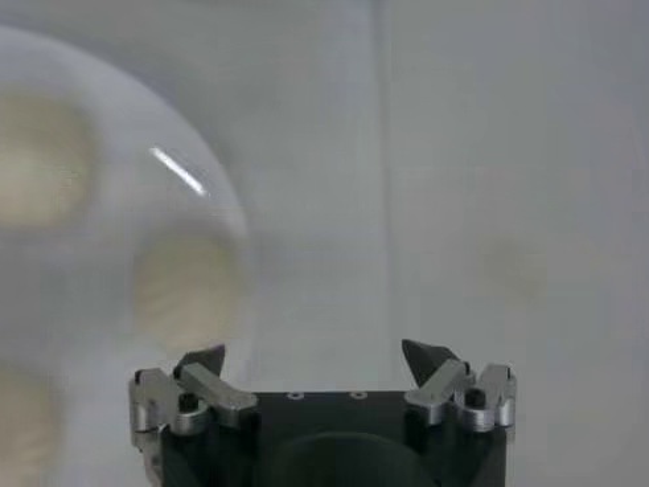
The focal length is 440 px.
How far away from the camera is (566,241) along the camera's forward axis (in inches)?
14.50

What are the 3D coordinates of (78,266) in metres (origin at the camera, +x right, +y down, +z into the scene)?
(-0.166, 0.016, 0.282)

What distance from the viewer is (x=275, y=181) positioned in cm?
40.4

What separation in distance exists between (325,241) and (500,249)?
0.162 metres

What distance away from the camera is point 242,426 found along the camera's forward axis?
5.62 inches

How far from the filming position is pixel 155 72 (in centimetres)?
33.7

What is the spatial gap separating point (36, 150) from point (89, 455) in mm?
202

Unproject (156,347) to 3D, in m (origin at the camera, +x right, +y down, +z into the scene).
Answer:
(-0.123, 0.076, 0.309)

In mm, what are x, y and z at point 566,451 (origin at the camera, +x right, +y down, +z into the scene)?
(195, 168, 359)

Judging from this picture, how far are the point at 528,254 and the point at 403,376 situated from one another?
197 mm

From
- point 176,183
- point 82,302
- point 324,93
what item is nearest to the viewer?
point 82,302

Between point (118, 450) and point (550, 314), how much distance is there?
351mm

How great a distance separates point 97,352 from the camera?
283 mm

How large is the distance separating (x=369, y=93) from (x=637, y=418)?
39.0 cm

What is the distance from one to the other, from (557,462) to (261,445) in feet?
1.088

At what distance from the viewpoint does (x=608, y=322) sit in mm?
344

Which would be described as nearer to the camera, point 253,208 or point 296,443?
point 296,443

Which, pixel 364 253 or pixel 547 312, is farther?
pixel 364 253

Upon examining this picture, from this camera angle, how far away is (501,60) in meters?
0.417

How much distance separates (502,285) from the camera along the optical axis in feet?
1.327

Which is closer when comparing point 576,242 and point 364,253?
point 576,242

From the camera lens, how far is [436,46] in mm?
469

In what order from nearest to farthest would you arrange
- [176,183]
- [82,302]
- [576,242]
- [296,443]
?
1. [296,443]
2. [82,302]
3. [176,183]
4. [576,242]
